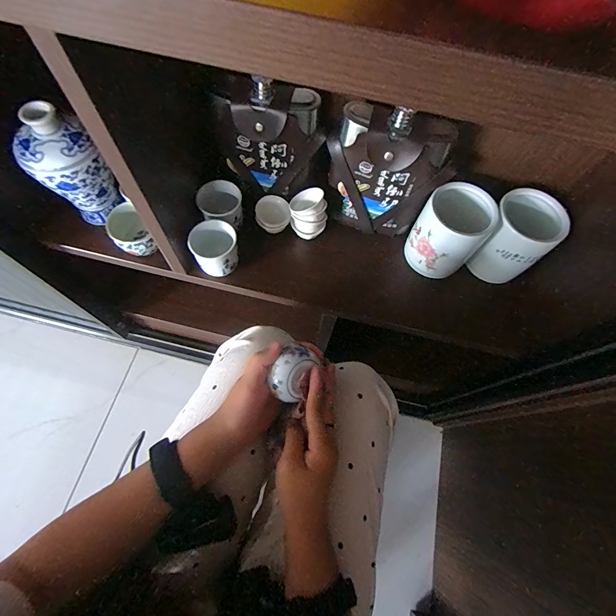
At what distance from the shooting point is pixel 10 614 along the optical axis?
0.24 m

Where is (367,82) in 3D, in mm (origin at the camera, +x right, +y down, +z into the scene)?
(37, -140, 210)

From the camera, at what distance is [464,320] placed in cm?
61.3

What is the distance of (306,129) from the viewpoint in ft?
1.49

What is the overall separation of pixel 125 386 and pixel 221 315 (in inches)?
11.55

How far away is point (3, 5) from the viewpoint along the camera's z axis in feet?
0.72

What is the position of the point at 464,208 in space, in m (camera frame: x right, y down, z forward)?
(0.224, -0.142, 0.487)

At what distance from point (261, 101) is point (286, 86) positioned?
0.117 ft

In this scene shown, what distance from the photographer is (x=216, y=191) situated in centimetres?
51.2

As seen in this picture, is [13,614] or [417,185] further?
[417,185]

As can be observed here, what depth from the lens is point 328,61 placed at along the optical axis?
0.20 metres

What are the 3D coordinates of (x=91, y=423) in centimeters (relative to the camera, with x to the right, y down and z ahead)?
(-51.8, 27.6, 81.1)

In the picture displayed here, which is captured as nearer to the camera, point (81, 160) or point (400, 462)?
point (81, 160)

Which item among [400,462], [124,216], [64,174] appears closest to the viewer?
[64,174]

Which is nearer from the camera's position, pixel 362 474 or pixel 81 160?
pixel 362 474

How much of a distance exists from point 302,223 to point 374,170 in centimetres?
13.2

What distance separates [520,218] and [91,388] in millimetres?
974

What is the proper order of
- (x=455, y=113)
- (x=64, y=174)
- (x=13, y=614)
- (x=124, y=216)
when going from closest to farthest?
(x=455, y=113) → (x=13, y=614) → (x=64, y=174) → (x=124, y=216)

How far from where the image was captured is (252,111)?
430mm

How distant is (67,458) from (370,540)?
29.36 inches

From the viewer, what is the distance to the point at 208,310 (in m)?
0.86

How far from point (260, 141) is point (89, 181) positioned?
0.802 ft

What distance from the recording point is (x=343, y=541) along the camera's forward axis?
34.8 cm
